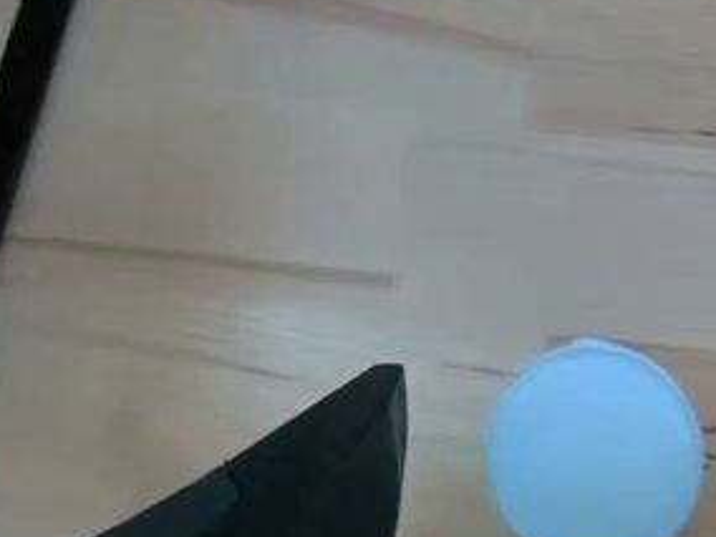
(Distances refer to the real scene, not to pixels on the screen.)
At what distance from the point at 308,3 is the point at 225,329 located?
0.077m

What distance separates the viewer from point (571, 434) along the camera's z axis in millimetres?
94

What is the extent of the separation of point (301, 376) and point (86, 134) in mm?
72

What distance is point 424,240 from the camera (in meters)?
0.168

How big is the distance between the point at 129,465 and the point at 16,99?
0.278 ft

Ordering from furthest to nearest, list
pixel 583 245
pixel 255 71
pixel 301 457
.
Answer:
1. pixel 255 71
2. pixel 583 245
3. pixel 301 457

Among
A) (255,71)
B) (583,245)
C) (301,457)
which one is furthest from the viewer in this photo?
(255,71)

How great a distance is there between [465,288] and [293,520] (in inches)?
4.02

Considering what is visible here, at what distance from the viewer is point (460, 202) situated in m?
0.169

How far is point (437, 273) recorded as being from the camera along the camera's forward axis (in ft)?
0.543

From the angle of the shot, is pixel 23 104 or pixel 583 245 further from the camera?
pixel 23 104

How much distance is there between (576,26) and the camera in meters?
0.178

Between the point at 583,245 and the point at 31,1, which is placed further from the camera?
the point at 31,1

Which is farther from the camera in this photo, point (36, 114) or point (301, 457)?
point (36, 114)

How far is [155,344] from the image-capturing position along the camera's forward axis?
170 mm

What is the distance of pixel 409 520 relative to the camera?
152mm

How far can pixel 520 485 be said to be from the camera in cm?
9.3

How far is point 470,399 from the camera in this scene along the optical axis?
157 mm

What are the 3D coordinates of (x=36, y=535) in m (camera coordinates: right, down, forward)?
(-0.058, 0.049, 0.163)

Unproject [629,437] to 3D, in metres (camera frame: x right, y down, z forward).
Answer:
(0.032, 0.020, 0.093)

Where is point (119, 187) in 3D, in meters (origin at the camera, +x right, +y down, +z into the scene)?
(-0.049, -0.017, 0.182)

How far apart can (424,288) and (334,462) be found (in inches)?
3.61

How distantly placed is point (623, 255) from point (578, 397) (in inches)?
2.88
